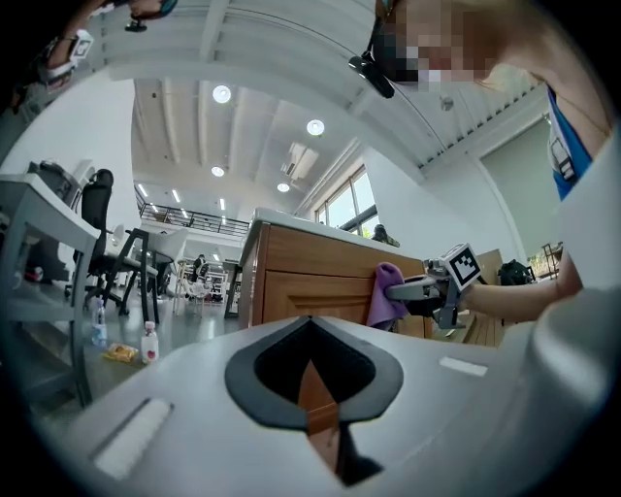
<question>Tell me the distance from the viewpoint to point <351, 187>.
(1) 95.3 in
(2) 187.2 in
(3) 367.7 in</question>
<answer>2</answer>
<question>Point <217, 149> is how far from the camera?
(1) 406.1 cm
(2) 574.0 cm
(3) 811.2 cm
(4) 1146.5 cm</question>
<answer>1</answer>
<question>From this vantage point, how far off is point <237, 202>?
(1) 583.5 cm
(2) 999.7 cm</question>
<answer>1</answer>
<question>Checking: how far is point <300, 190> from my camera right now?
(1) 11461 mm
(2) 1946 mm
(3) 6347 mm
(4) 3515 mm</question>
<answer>3</answer>
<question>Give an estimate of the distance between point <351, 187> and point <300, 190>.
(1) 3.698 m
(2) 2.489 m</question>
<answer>2</answer>
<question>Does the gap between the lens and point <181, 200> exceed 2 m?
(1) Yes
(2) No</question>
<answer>1</answer>
